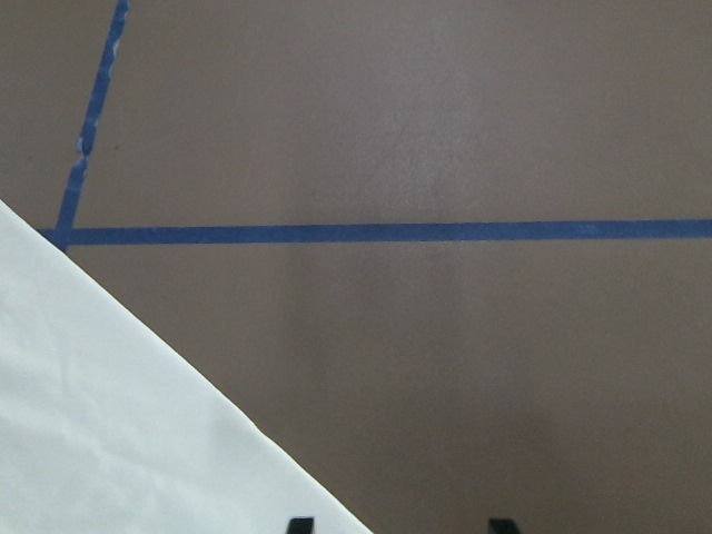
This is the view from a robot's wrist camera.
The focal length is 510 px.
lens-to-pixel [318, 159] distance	29 cm
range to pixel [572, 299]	25 cm
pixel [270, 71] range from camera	31 cm
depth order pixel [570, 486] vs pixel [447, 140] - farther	Pixel [447, 140]
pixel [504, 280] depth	26 cm
